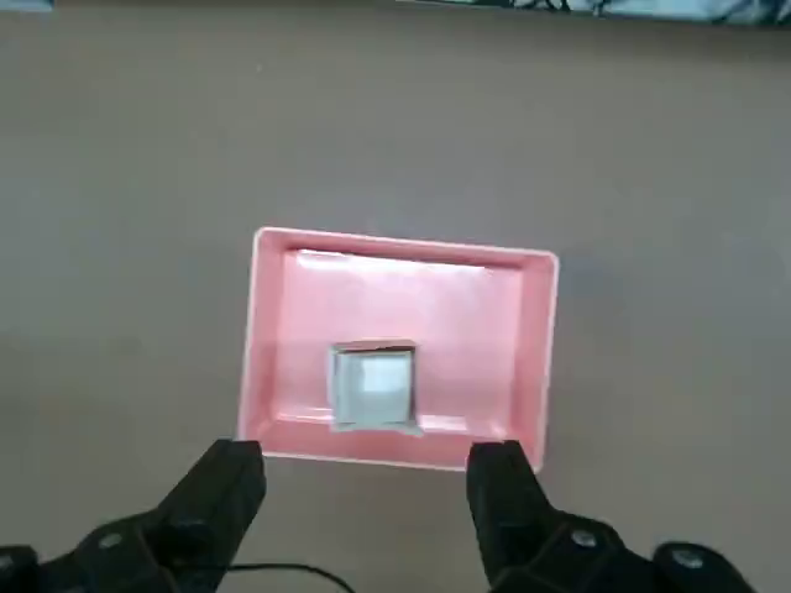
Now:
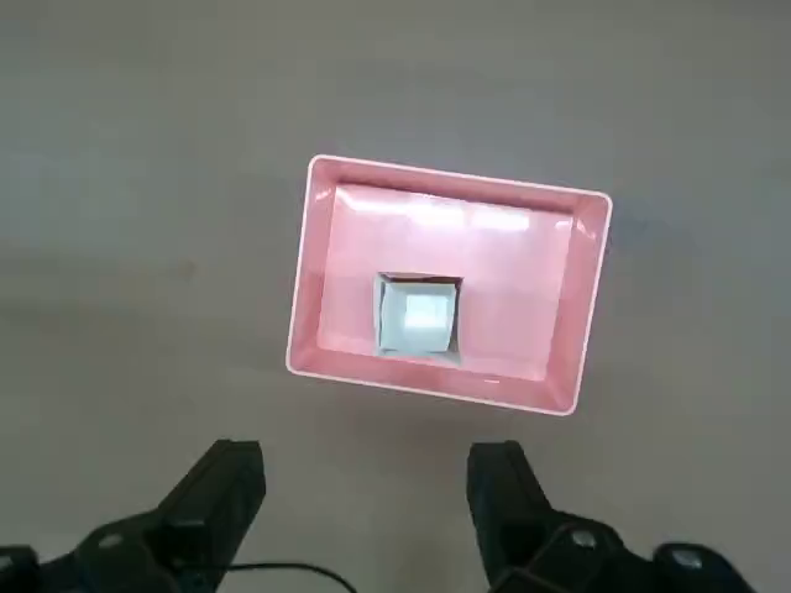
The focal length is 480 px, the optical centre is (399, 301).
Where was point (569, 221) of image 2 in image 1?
[519, 279]
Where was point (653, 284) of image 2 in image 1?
[604, 335]
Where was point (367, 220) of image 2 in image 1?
[319, 287]
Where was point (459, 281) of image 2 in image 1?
[414, 348]
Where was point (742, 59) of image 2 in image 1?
[660, 123]
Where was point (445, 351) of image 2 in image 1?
[405, 421]
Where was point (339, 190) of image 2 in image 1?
[287, 259]
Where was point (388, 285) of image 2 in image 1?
[343, 357]
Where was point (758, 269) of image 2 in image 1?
[699, 314]
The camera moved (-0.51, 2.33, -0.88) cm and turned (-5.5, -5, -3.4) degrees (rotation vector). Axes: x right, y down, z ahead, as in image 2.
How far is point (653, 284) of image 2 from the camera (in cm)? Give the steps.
In image 1: (604, 335)
Lens distortion: small
Without the rotation = (604, 335) rotated by (5.5, 5, 3.4) degrees = (654, 303)
Disparity in y = 303 - 284 = 19 px
Pixels from centre = 303 - 301 = 2 px
Depth = (focal length * move down - pixels from centre * move ahead) / disparity = (480 * 2.33 - 2 * (-0.88)) / 19 = (1118.4 - (-1.76)) / 19 = 1120.16 / 19 = 59.0 cm
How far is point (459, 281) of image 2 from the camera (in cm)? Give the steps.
In image 1: (414, 348)
Lens distortion: small
Without the rotation = (414, 348) rotated by (5.5, 5, 3.4) degrees = (455, 304)
Disparity in y = 304 - 281 = 23 px
Pixels from centre = 304 - 301 = 3 px
Depth = (focal length * move down - pixels from centre * move ahead) / disparity = (480 * 2.33 - 3 * (-0.88)) / 23 = (1118.4 - (-2.64)) / 23 = 1121.04 / 23 = 48.7 cm
